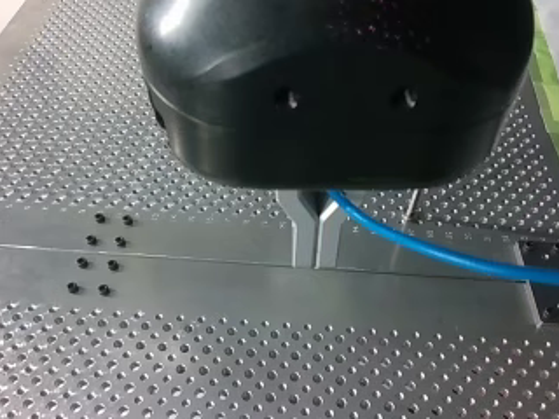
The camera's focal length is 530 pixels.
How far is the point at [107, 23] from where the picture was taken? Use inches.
33.3 inches

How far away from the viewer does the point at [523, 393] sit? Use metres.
0.454 metres

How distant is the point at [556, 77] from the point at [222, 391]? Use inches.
25.7 inches

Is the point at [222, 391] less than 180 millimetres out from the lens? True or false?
False

